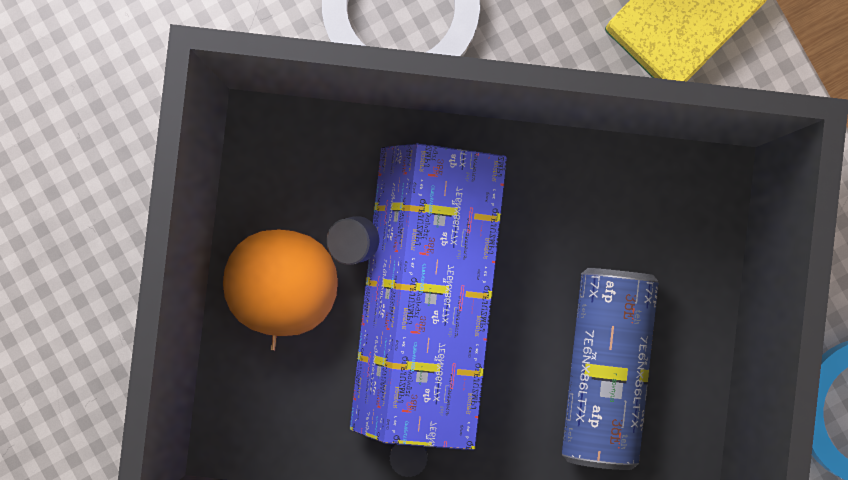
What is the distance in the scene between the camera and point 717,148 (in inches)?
49.95

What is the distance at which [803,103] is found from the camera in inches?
41.42

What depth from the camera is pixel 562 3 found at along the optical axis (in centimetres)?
127.4

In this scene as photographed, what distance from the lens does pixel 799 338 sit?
3.457 ft

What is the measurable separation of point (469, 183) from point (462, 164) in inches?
0.53

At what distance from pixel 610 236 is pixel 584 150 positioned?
0.063 metres

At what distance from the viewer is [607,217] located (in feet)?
4.158

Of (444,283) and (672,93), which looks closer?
(672,93)

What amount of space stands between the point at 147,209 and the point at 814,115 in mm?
480

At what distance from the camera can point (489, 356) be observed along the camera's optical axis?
4.150ft

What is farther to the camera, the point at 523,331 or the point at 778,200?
the point at 523,331

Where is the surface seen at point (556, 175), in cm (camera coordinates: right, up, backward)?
(9.3, 4.5, -126.8)

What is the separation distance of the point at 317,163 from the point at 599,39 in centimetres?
21.8

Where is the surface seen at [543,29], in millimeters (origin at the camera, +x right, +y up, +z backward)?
(85, 149, -1274)

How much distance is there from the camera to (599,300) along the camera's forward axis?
121.7cm

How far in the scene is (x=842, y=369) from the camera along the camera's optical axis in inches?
48.98

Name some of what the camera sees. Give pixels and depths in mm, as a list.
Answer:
- box (428,296): 1183 mm
- cap (408,459): 1247 mm
